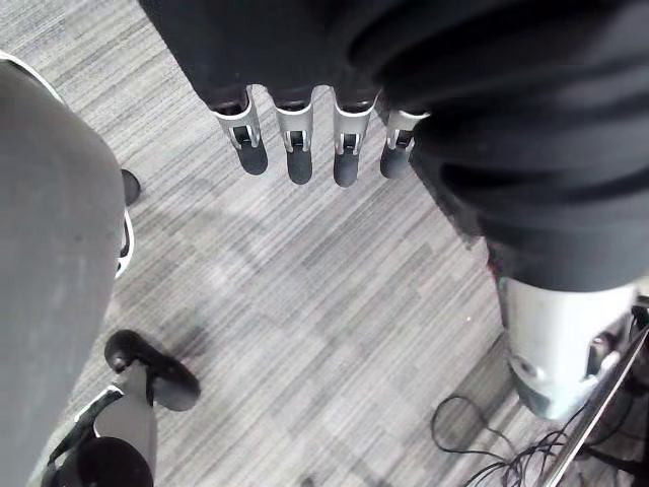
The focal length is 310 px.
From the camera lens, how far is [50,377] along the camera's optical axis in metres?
0.138

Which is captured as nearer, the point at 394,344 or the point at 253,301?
the point at 253,301

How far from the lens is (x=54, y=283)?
0.132 m

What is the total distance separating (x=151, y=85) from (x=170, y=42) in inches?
23.08

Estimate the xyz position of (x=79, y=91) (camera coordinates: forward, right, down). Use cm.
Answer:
(50.5, -41.8, -26.4)

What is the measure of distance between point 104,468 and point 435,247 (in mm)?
714

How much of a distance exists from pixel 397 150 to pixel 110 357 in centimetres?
61.1

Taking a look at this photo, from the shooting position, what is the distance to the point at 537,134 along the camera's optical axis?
0.052m

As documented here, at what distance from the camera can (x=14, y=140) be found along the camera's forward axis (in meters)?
0.123

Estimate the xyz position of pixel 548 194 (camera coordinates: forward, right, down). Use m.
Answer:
(0.061, 0.042, -0.011)

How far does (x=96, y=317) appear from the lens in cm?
17.1

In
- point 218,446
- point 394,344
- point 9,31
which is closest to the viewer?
point 9,31

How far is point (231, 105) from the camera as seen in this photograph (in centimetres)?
11.5

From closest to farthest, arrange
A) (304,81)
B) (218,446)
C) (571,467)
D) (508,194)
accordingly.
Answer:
(508,194) → (304,81) → (218,446) → (571,467)

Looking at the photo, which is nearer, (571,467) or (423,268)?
(423,268)

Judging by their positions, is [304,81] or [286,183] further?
[286,183]

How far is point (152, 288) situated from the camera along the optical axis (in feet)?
1.855

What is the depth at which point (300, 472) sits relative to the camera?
69.7cm

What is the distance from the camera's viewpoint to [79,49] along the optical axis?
19.63 inches

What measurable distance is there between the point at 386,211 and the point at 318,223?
17.0 centimetres

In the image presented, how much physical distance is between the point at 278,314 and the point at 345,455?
0.382 m

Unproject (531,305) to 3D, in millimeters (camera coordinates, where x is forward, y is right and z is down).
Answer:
(88, 56, 15)

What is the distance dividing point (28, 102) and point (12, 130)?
0.084ft
